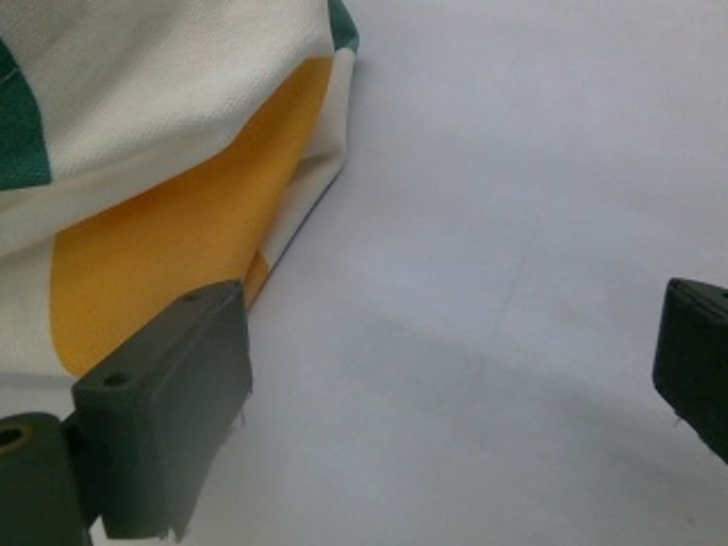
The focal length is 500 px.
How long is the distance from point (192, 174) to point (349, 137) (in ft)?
0.206

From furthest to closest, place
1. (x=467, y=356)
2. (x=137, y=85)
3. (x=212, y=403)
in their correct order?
(x=467, y=356) → (x=137, y=85) → (x=212, y=403)

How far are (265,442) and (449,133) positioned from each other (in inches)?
4.56

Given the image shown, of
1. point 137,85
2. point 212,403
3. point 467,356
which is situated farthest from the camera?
point 467,356

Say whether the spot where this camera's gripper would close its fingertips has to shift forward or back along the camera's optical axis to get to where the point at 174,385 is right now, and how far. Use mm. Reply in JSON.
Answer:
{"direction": "back", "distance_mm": 40}

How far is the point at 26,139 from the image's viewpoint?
0.101 meters

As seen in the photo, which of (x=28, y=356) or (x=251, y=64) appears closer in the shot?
(x=251, y=64)

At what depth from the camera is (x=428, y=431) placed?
12.5cm

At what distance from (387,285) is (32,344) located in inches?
3.79

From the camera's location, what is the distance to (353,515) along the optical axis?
119 millimetres

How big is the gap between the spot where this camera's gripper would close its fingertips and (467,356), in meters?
0.028

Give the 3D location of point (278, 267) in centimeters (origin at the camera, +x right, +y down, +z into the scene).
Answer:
(-2.6, -0.2, 15.7)

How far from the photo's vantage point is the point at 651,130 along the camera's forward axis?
0.156 meters

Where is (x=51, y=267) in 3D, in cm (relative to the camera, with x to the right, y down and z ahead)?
(-8.2, -0.1, 13.7)

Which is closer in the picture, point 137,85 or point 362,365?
point 137,85

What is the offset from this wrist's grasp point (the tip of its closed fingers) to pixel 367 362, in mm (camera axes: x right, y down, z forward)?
(-17, 18, 25)

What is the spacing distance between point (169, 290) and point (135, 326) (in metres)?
0.013

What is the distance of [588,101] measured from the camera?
6.57 inches

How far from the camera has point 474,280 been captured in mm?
142

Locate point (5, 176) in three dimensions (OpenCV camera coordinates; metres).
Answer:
(-0.069, -0.019, 0.101)

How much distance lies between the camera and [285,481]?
0.126 metres

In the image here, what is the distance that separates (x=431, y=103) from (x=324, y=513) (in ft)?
0.454

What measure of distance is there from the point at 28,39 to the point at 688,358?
0.131m

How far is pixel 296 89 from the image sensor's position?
13.6 cm

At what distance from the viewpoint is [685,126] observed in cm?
15.4

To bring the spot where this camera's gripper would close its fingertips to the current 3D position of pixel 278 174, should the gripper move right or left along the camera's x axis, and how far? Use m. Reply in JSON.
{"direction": "left", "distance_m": 0.042}

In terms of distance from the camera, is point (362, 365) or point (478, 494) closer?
point (478, 494)
